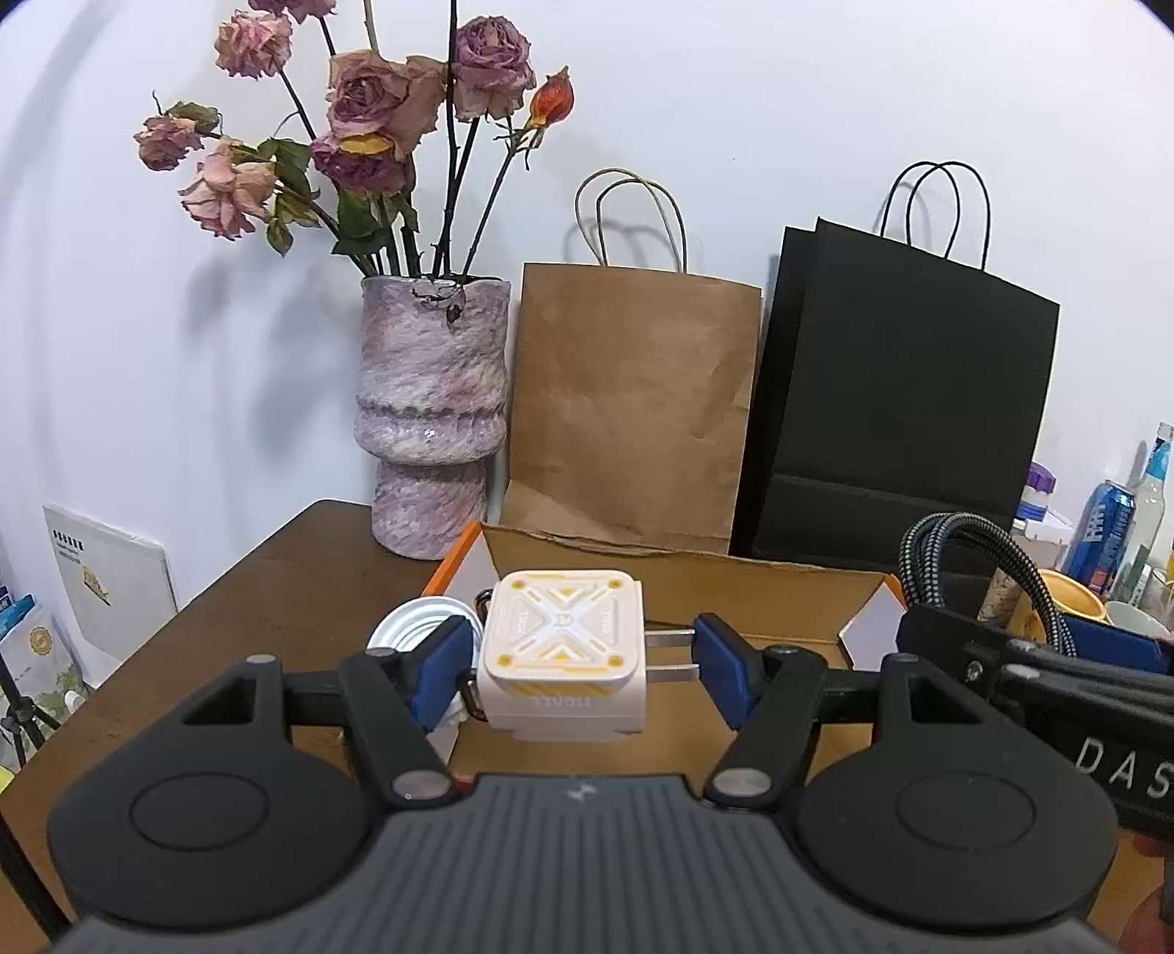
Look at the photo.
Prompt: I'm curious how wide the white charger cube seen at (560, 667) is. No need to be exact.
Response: 4cm

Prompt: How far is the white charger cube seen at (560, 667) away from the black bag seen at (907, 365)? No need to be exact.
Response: 38cm

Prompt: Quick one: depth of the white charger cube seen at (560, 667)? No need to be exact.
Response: 12cm

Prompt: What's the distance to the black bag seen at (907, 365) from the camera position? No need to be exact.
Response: 36cm

